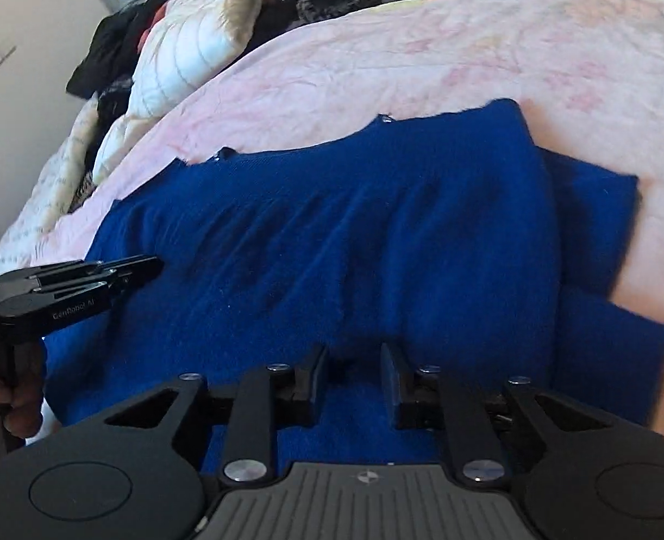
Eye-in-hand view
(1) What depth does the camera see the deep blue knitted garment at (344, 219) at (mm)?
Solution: around 203 millimetres
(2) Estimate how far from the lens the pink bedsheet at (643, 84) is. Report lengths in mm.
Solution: around 177 millimetres
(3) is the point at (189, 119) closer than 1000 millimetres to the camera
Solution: yes
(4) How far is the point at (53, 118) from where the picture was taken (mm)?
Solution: around 1557 millimetres
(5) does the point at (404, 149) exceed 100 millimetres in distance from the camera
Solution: yes
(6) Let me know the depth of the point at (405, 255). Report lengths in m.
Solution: around 0.172 metres
